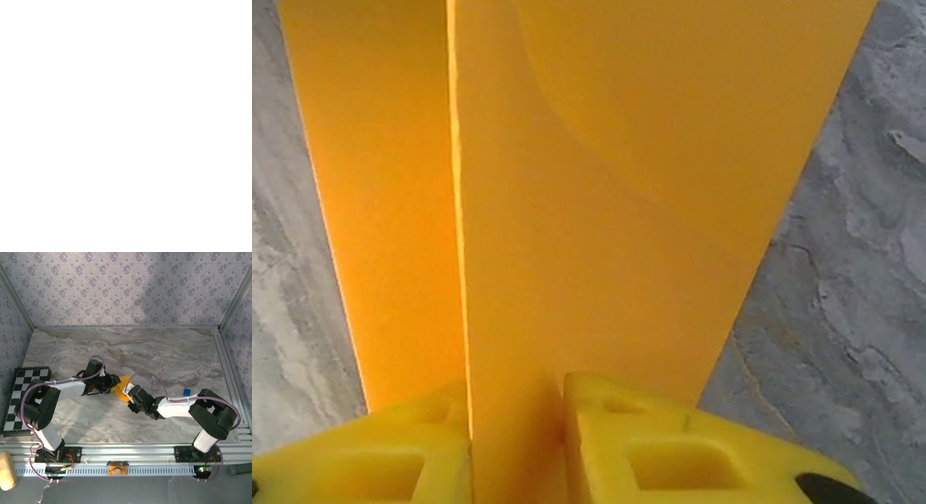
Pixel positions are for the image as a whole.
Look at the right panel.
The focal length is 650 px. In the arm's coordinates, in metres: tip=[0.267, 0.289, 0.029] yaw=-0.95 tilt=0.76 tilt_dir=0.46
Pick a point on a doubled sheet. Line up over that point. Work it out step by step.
Doubled sheet: pixel (618, 48)
Spot straight below the gripper: (528, 408)
Offset right in the image ≈ 0.019 m
Offset up in the image ≈ 0.060 m
Image right, in the arm's axes = (cos(yaw), sin(yaw)) = (cos(-0.95), sin(-0.95)) = (0.582, -0.813)
Image up, in the arm's axes = (-sin(yaw), cos(yaw)) = (0.813, 0.582)
Move = offset right * image right + offset up * image up = 0.019 * (0.582, -0.813) + 0.060 * (0.813, 0.582) = (0.060, 0.019) m
Goal = tip + move = (0.267, 0.289) + (0.060, 0.019) = (0.327, 0.308) m
Distance to move = sqrt(0.060^2 + 0.019^2) = 0.063 m
Lined up before moving (within 0.02 m)? 0.063 >= 0.02, so no
